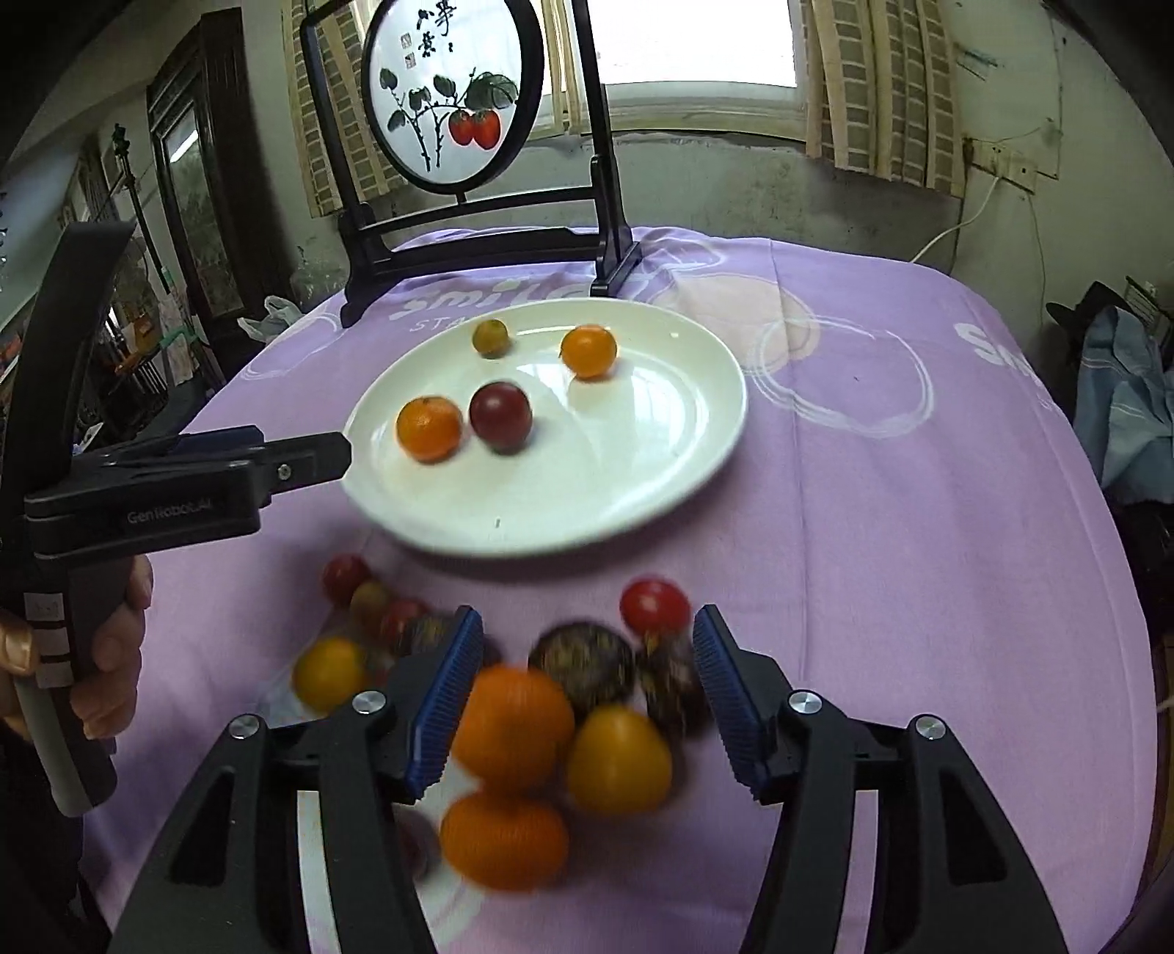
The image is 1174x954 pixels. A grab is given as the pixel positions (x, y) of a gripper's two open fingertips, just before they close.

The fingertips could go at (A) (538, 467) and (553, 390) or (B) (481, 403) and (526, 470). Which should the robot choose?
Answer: B

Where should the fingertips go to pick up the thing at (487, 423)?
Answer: [[485, 460], [540, 409]]

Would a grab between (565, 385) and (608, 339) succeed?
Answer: Yes

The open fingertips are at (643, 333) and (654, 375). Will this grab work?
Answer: No

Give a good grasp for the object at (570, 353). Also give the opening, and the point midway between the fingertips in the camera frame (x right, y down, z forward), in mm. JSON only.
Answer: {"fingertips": [[539, 362], [643, 354]], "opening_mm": 75, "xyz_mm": [0, -101, 311]}

